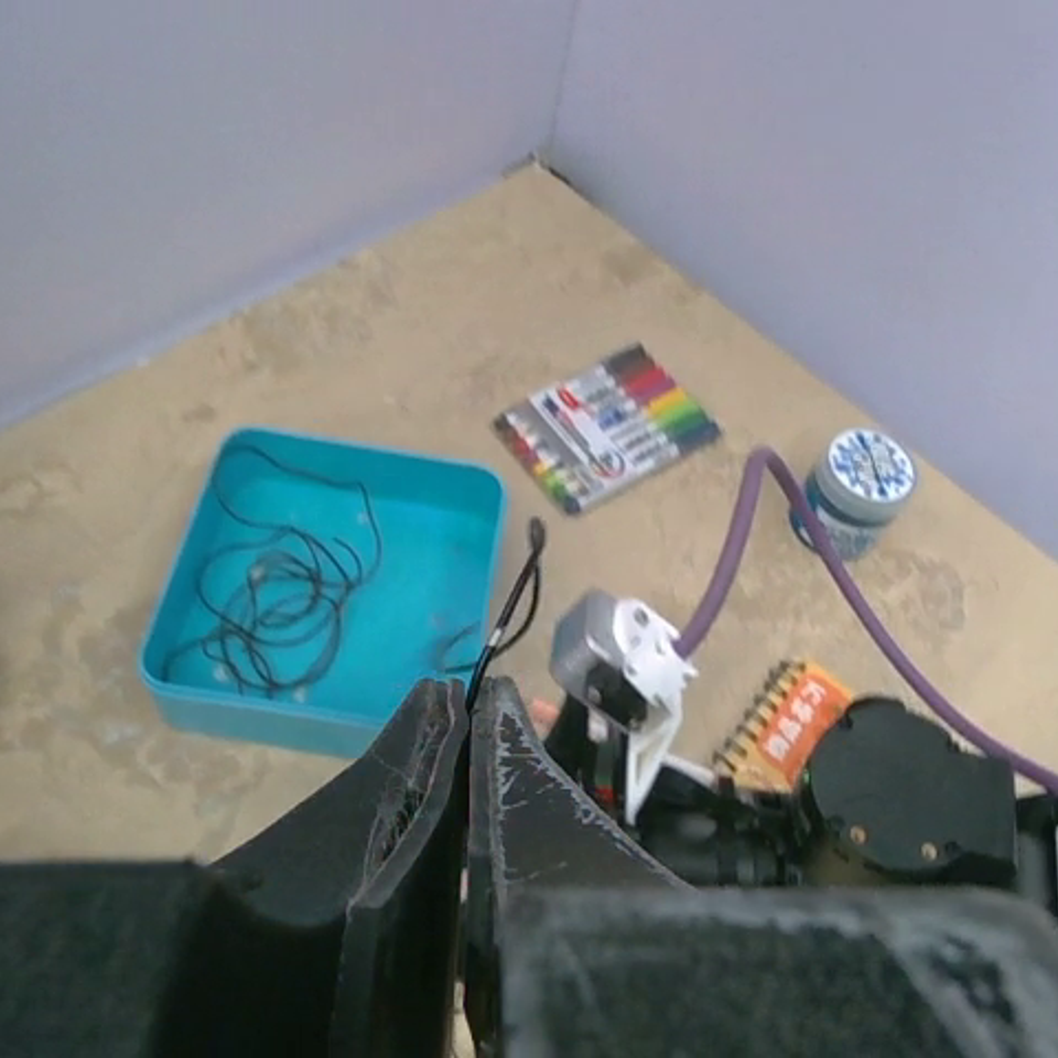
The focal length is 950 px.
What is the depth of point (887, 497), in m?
0.62
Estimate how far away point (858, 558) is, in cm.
67.4
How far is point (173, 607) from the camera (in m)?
0.55
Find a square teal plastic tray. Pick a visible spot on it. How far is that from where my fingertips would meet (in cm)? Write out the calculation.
Where the fingertips would meet: at (471, 698), depth ≈ 14.8 cm
Square teal plastic tray: at (413, 627), depth ≈ 60.3 cm
Forward = object depth - fingertip depth = 60.3 - 14.8 = 45.5 cm
Right of the fingertips ≈ -6.1 cm
Down from the fingertips ≈ 3.2 cm
Total distance = √(forward² + right² + down²) = √(45.5² + (-6.1)² + 3.2²) = 46.0 cm
